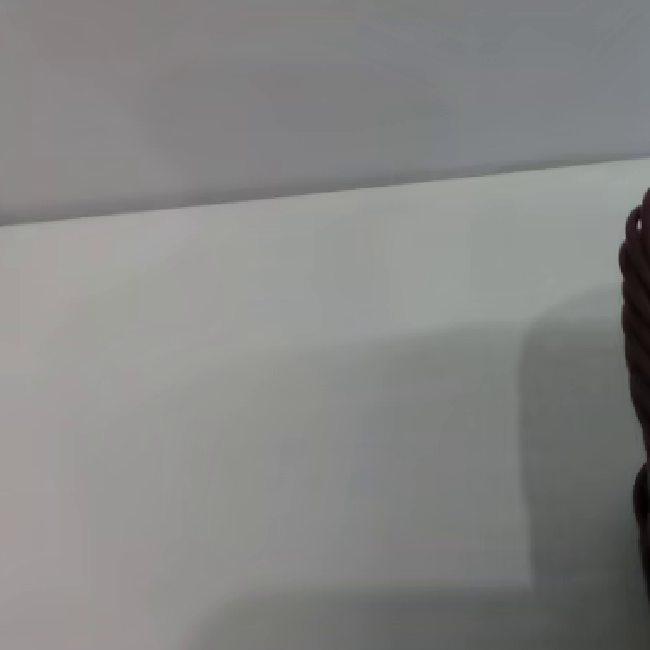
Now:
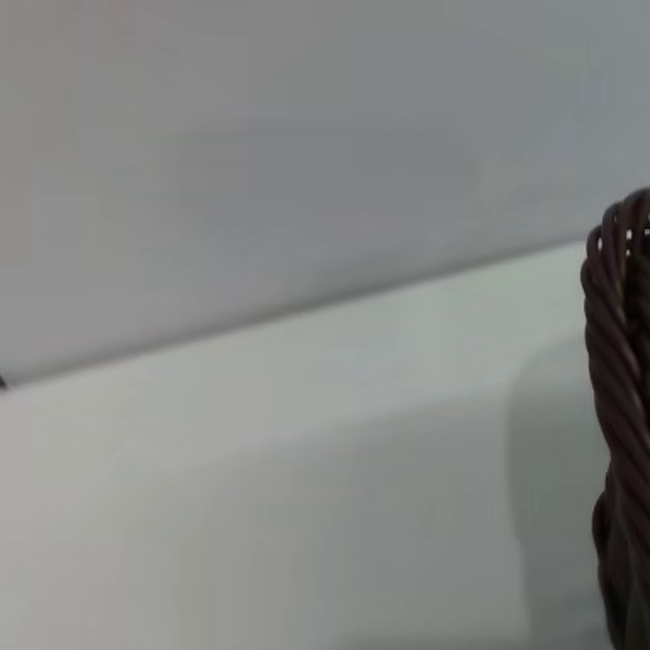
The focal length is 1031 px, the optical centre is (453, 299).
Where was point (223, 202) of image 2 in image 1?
[239, 78]
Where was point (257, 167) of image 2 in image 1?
[279, 45]
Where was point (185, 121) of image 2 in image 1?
out of view
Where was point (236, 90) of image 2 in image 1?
out of view
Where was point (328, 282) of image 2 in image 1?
[332, 181]
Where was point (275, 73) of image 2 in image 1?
out of view
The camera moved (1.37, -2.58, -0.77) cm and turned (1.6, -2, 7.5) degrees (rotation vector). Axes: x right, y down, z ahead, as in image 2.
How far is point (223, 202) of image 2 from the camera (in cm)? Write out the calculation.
In image 1: (239, 78)
Lens distortion: small
Corrected for the turn = (239, 78) rotated by (-1.6, 2, -7.5) degrees = (252, 136)
Parallax in y = 136 − 202 = -66 px
Pixels from centre = 136 − 299 = -163 px
Depth = (focal length × move down − pixels from centre × move ahead) ÷ parallax = (1031 × (-2.58) − (-163) × (-0.77)) ÷ (-66) = (-2659.98 − 125.51) ÷ (-66) = -2785.49 ÷ (-66) = 42.2 cm
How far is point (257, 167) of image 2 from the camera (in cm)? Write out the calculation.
In image 1: (279, 45)
Lens distortion: small
Corrected for the turn = (279, 45) rotated by (-1.6, 2, -7.5) degrees = (287, 99)
Parallax in y = 99 − 167 = -68 px
Pixels from centre = 99 − 299 = -200 px
Depth = (focal length × move down − pixels from centre × move ahead) ÷ parallax = (1031 × (-2.58) − (-200) × (-0.77)) ÷ (-68) = (-2659.98 − 154) ÷ (-68) = -2813.98 ÷ (-68) = 41.4 cm
